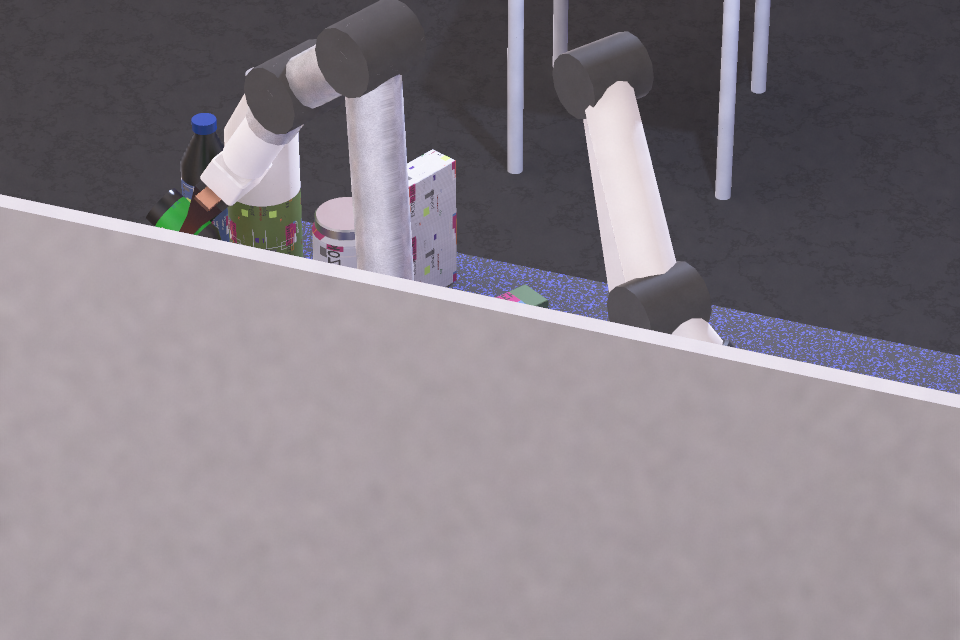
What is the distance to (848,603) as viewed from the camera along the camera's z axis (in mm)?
3203

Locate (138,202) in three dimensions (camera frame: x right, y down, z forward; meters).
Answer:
(-0.607, -0.209, 5.972)

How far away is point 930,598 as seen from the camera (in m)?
3.165

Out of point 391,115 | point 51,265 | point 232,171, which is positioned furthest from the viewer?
point 232,171

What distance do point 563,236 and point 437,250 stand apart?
72.03 inches

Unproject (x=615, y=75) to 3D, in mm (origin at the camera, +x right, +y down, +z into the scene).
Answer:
(142, -257, 3532)

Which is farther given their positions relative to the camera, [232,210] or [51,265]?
[232,210]

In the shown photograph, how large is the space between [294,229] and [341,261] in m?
0.084

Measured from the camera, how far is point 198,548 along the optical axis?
11.392 feet

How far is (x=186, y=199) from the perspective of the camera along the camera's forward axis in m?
3.951

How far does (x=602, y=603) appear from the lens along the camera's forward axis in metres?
3.315

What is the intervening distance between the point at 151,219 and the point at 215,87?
93.78 inches

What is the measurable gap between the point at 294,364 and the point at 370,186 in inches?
15.48

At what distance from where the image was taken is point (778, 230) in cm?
589.3

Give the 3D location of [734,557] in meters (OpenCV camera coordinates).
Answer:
(0.244, 0.228, 3.223)

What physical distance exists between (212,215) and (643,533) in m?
0.842

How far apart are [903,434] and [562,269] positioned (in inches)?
107.81

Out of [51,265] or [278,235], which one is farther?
[278,235]

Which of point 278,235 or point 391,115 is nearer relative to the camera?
point 391,115

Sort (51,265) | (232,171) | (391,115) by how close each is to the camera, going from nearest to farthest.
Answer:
(51,265) → (391,115) → (232,171)

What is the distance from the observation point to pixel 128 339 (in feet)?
10.988

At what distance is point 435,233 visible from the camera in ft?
13.267

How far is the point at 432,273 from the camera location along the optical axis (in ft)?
13.357
